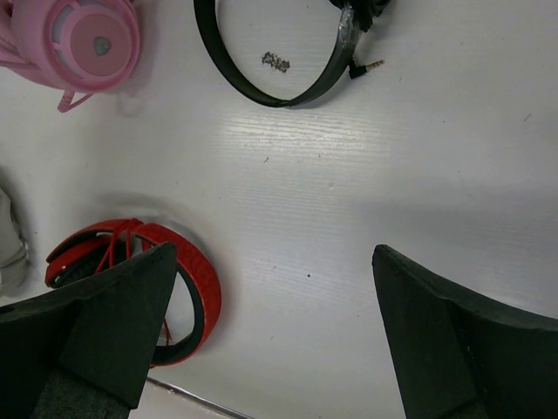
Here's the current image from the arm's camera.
Input: Tell me how far into the scene pixel (532, 298) sits, measured from the camera. Give it in cm.
Output: approx. 26.2 cm
Input: Which is farther from the spot the photo was taken from, pixel (252, 305) or pixel (181, 364)?
Output: pixel (181, 364)
Input: Please report the distance between the lens and pixel (374, 229). Give it in cm.
Output: approx. 30.0 cm
Input: Can you tell how far pixel (203, 118) is from the camera in cm?
Output: approx. 34.7 cm
